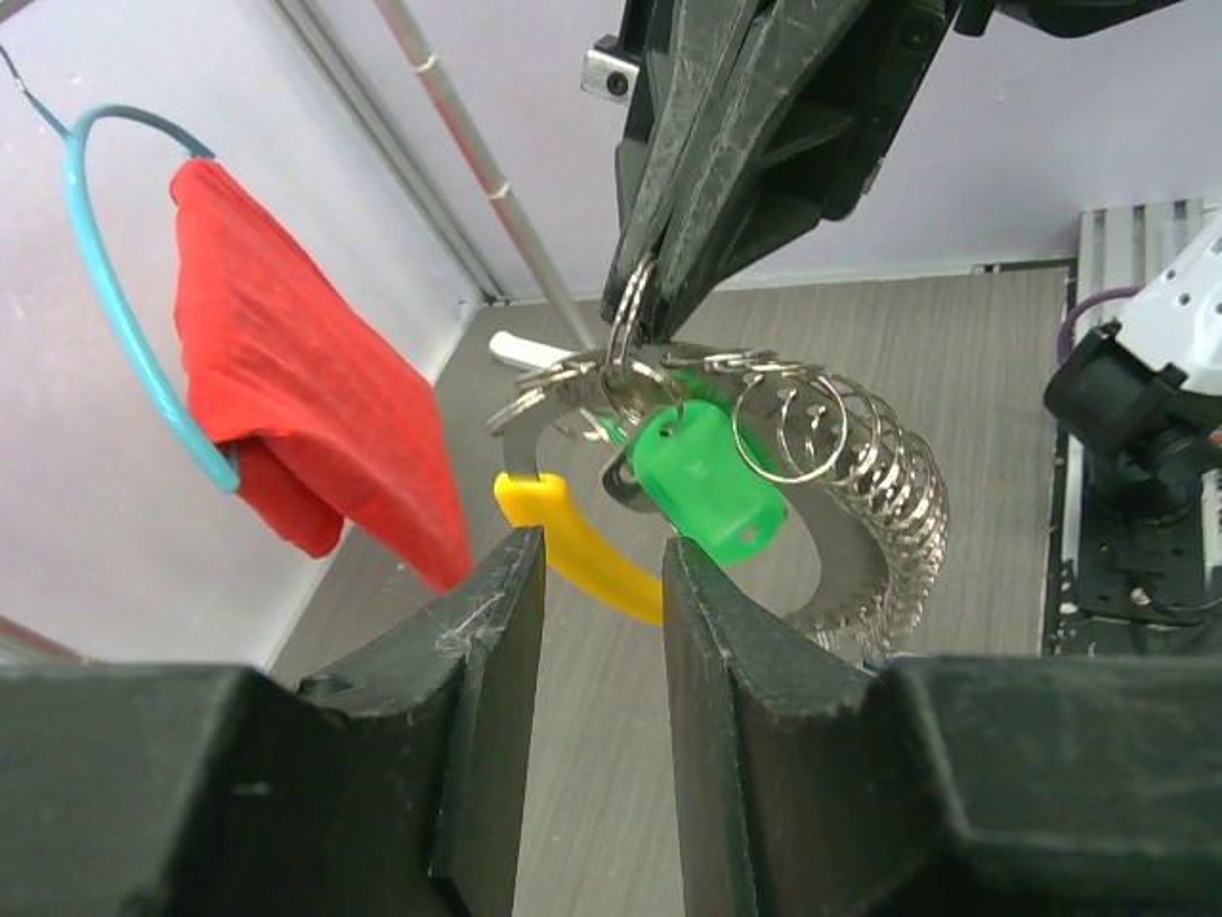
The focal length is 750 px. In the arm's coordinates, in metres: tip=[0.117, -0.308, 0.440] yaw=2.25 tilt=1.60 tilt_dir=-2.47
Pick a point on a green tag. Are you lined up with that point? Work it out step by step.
Green tag: at (690, 467)
Going straight down, the gripper lands at: (902, 915)
Error right in the picture ≈ 0.021 m (measured in the arm's xy plane; from this camera angle, the point appears left of the landing spot)
Error up in the picture ≈ 0.010 m
Picture right, in the arm's axes = (cos(yaw), sin(yaw)) = (cos(2.25), sin(2.25)) = (-0.628, 0.778)
Picture up, in the arm's axes = (-sin(yaw), cos(yaw)) = (-0.778, -0.628)
Move = error right × picture right + error up × picture up = 0.021 × (-0.628, 0.778) + 0.010 × (-0.778, -0.628) = (-0.021, 0.010) m
Goal = tip + move = (0.117, -0.308) + (-0.021, 0.010) = (0.096, -0.298) m
Length of the move = √((-0.021)² + 0.010²) = 0.023 m
Lined up (within 0.02 m)? 0.023 ≥ 0.02, so no
